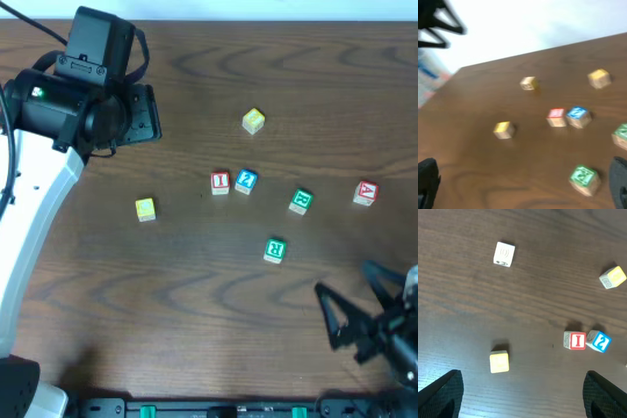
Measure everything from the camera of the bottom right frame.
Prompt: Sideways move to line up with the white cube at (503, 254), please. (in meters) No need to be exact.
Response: 0.03 meters left

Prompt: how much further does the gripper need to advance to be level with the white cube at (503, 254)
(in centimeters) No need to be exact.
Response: 26 centimeters

